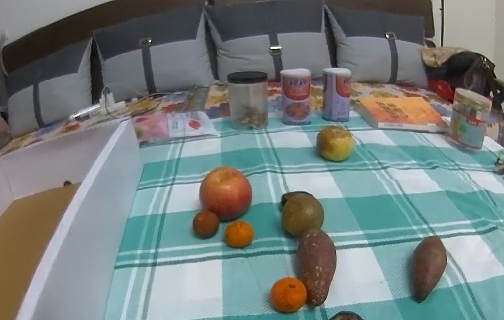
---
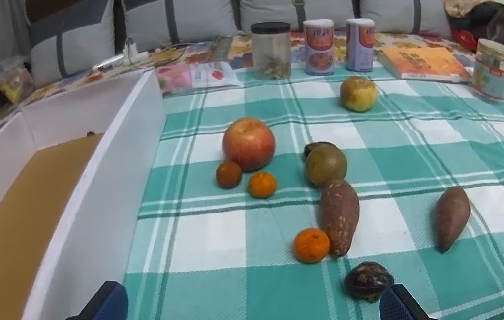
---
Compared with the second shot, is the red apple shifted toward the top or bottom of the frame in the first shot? bottom
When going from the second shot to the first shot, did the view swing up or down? up
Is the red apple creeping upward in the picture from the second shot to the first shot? no
